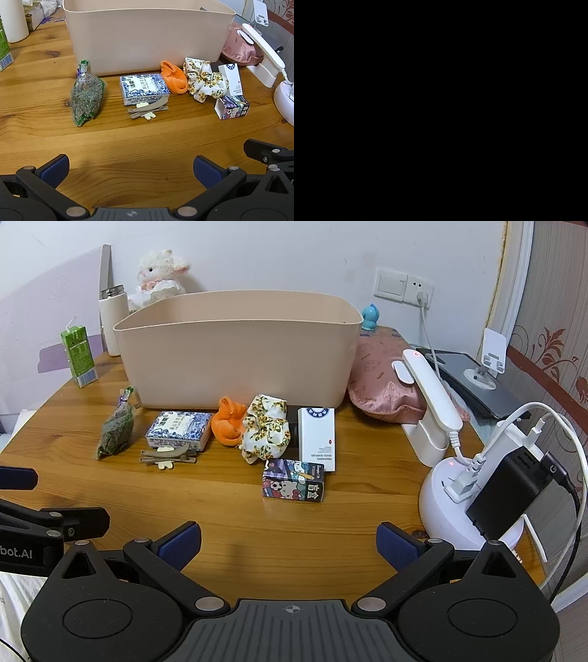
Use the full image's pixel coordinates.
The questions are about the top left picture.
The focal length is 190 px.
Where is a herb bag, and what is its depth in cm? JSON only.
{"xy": [86, 97], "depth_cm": 23.4}
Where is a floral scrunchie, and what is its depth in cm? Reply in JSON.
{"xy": [204, 83], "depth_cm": 26.5}
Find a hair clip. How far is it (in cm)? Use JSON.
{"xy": [148, 112], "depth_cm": 25.6}
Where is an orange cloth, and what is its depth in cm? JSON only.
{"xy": [173, 77], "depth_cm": 30.1}
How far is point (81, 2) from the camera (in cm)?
35.7
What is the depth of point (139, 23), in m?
0.239
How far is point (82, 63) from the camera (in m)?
0.266
